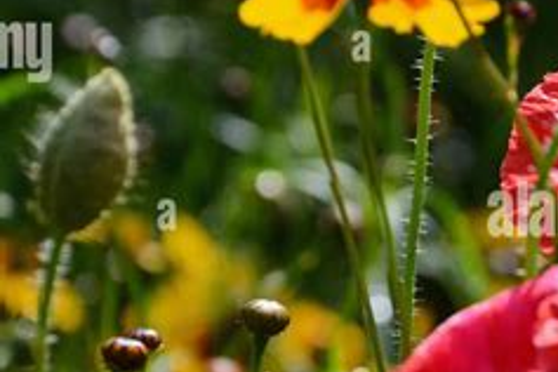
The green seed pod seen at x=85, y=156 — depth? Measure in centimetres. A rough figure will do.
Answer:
around 55 centimetres
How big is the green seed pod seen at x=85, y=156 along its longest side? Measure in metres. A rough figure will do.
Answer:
around 0.02 metres
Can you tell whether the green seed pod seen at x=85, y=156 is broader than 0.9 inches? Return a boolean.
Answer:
false
